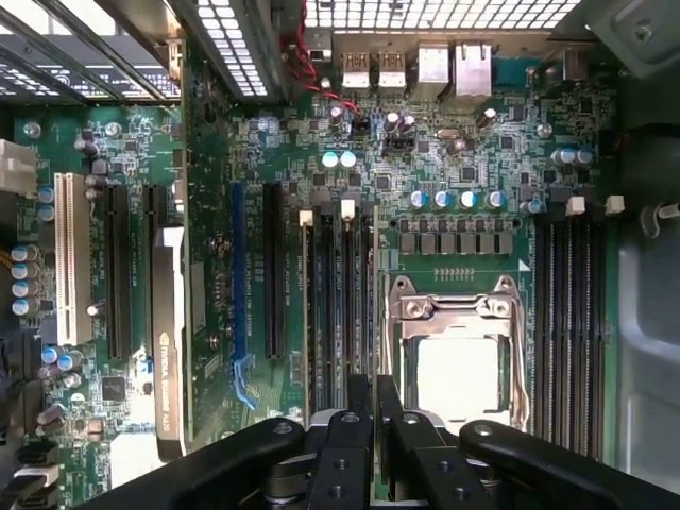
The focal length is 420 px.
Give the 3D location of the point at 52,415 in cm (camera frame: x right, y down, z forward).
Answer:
(-14.8, 8.1, 21.3)

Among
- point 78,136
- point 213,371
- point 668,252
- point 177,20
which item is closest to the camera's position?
point 177,20

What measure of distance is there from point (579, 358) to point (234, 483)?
0.673 feet

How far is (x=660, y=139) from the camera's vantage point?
0.632 feet

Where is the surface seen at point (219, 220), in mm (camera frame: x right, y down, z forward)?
(-53, -18, 186)

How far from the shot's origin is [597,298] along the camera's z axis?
0.732 feet

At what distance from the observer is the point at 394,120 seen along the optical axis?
20.9cm

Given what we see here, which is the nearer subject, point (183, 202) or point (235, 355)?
point (183, 202)

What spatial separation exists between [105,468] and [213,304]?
126 millimetres

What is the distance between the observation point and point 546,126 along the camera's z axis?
221 millimetres

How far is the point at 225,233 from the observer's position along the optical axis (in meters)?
0.195

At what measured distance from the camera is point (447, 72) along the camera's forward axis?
19.4cm

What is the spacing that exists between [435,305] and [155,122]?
0.176 meters

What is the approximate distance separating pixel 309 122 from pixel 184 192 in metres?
0.094

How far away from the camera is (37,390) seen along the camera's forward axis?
0.700ft

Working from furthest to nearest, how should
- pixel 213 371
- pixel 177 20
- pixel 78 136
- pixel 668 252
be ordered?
pixel 78 136 → pixel 668 252 → pixel 213 371 → pixel 177 20

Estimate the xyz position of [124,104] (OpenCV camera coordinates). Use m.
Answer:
(-0.113, -0.082, 0.218)

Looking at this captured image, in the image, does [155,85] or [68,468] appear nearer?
[155,85]

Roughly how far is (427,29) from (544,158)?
95mm

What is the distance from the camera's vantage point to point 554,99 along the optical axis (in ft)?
0.733

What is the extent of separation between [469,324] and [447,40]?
0.139 metres

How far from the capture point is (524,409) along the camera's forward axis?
22.3cm

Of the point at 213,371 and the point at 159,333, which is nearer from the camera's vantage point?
the point at 159,333
